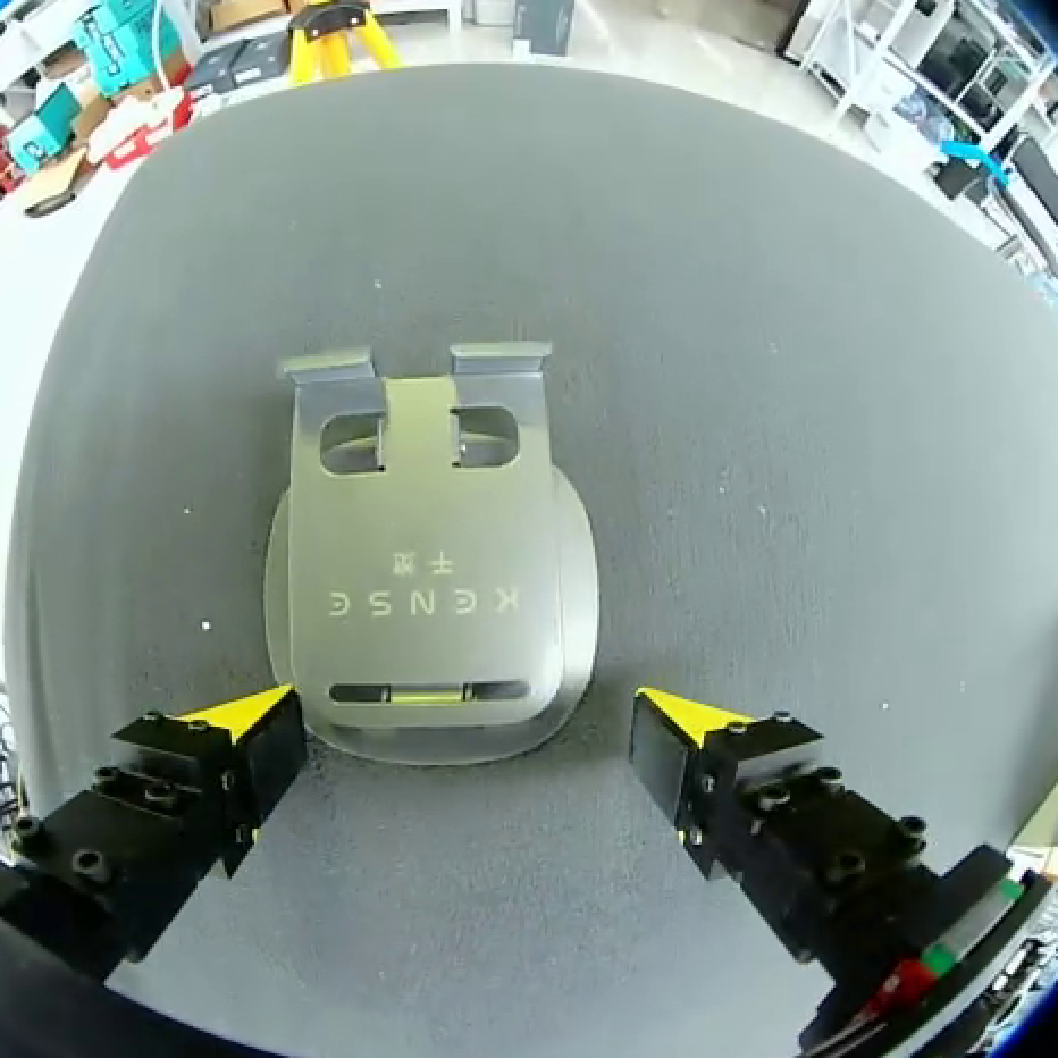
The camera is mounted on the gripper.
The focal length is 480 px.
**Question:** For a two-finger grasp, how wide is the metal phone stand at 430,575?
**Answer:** 8.3 cm

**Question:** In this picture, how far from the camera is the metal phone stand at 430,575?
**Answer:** 9.8 cm

